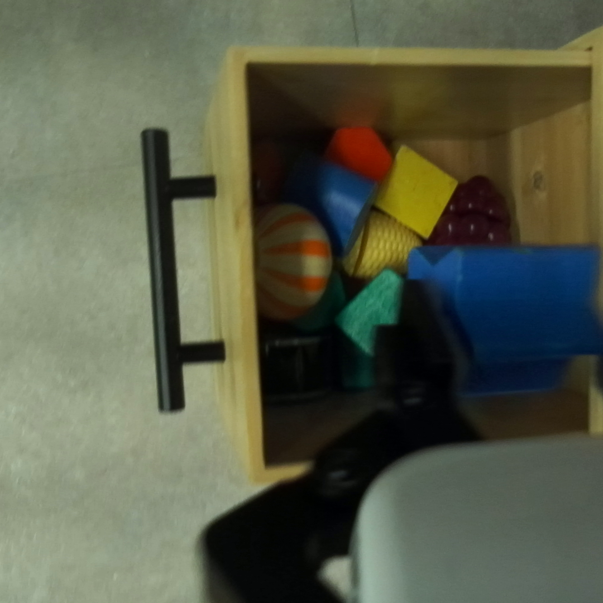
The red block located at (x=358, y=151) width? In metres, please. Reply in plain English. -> For the red block located at (x=358, y=151), the width is 0.033 metres.
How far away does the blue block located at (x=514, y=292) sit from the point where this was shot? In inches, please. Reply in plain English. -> The camera is separated from the blue block located at (x=514, y=292) by 5.8 inches.
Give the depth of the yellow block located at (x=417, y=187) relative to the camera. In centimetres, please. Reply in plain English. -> Along the camera's viewing axis, the yellow block located at (x=417, y=187) is 33.2 centimetres out.
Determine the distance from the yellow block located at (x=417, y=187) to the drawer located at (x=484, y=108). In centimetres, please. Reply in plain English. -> The distance of the yellow block located at (x=417, y=187) from the drawer located at (x=484, y=108) is about 5.8 centimetres.
